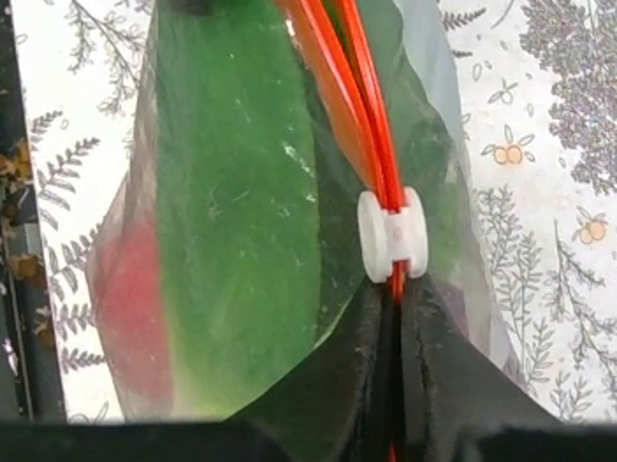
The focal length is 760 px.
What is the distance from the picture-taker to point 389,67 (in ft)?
0.493

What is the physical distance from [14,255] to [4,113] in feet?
0.205

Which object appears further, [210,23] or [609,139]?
[609,139]

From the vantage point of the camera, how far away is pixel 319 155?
14.3 centimetres

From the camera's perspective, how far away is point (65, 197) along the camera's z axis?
0.344 meters

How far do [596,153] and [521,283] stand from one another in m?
0.087

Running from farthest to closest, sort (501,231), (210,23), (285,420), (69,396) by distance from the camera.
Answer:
(501,231), (69,396), (210,23), (285,420)

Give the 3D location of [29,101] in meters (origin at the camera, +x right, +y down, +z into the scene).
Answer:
(-0.121, -0.058, 0.347)

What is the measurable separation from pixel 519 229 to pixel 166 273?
246 mm

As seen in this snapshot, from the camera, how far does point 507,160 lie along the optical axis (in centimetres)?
38.7

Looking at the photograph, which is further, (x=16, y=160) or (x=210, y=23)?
(x=16, y=160)

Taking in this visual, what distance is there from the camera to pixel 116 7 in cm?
36.0

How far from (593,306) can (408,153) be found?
0.275 metres

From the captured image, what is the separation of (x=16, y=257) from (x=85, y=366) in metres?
0.055

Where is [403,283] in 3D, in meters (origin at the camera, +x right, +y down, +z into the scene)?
(0.017, 0.009, 0.132)

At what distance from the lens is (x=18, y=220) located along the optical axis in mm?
343

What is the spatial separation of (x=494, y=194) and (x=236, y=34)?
10.35 inches

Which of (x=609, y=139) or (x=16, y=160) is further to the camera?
(x=609, y=139)

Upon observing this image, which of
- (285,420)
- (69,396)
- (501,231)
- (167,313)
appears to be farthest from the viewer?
(501,231)

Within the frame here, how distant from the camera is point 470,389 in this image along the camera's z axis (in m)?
0.086

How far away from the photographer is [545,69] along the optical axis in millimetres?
400

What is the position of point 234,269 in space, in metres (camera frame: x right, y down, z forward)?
(-0.015, 0.008, 0.163)

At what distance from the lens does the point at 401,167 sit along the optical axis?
146 millimetres
